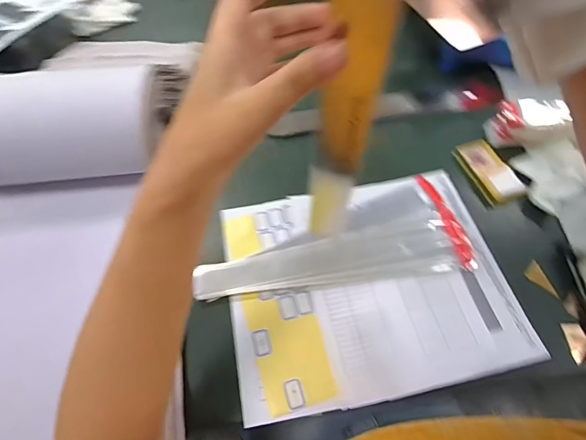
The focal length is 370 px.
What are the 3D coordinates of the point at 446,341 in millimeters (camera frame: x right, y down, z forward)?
(192, 151, 465)

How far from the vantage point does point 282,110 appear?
8.11 inches

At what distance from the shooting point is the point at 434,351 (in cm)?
45.8

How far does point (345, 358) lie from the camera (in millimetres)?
457

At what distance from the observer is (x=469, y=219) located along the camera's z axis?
1.809 feet

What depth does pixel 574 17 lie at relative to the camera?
0.467 feet

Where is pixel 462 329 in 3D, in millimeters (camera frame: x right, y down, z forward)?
(215, 139, 473)

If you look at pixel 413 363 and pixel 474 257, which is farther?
pixel 474 257

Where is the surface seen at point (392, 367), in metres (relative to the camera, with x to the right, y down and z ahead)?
(0.120, 0.178, 0.450)

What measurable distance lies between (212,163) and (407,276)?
37.8 centimetres

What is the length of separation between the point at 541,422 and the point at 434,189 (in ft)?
1.198

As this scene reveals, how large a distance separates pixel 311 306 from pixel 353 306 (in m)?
0.055

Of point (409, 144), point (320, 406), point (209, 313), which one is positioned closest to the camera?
point (320, 406)

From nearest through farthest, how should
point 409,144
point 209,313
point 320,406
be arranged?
point 320,406
point 209,313
point 409,144

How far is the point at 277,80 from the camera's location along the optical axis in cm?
19.8

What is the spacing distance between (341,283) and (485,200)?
0.861 ft

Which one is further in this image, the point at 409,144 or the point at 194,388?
the point at 409,144

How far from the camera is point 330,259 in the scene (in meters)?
0.519

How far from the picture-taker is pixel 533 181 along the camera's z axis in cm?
56.7

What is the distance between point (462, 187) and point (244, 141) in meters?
0.473

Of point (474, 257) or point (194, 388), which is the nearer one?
point (194, 388)

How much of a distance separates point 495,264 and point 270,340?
0.323m

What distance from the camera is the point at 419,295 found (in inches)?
19.50
